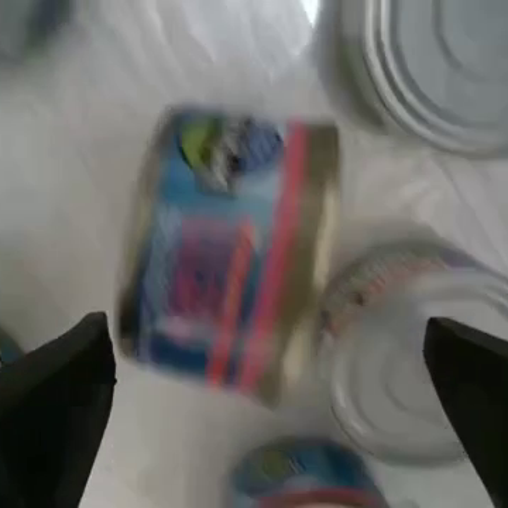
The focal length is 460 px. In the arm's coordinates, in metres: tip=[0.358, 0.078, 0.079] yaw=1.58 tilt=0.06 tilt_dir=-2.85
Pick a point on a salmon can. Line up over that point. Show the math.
Salmon can: pixel (225, 273)
Spot straight below the gripper: (278, 334)
Error right in the picture ≈ -0.013 m
Error up in the picture ≈ 0.016 m
Picture right, in the arm's axes = (cos(yaw), sin(yaw)) = (cos(1.58), sin(1.58)) = (-0.009, 1.000)
Picture up, in the arm's axes = (-sin(yaw), cos(yaw)) = (-1.000, -0.009)
Move = error right * picture right + error up * picture up = -0.013 * (-0.009, 1.000) + 0.016 * (-1.000, -0.009) = (-0.016, -0.013) m
Target = tip + move = (0.358, 0.078) + (-0.016, -0.013) = (0.342, 0.065) m
Distance to move = sqrt((-0.016)^2 + (-0.013)^2) = 0.021 m
Lined up already (within 0.02 m)? 0.021 >= 0.02, so no
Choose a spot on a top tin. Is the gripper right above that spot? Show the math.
Top tin: pixel (483, 72)
Spot straight below the gripper: (278, 334)
Error right in the picture ≈ 0.063 m
Error up in the picture ≈ 0.063 m
Picture right, in the arm's axes = (cos(yaw), sin(yaw)) = (cos(1.58), sin(1.58)) = (-0.009, 1.000)
Picture up, in the arm's axes = (-sin(yaw), cos(yaw)) = (-1.000, -0.009)
Move = error right * picture right + error up * picture up = 0.063 * (-0.009, 1.000) + 0.063 * (-1.000, -0.009) = (-0.064, 0.062) m
Target = tip + move = (0.358, 0.078) + (-0.064, 0.062) = (0.294, 0.140) m
Distance to move = sqrt((-0.064)^2 + 0.062^2) = 0.089 m
Lined up (within 0.02 m)? 0.089 >= 0.02, so no
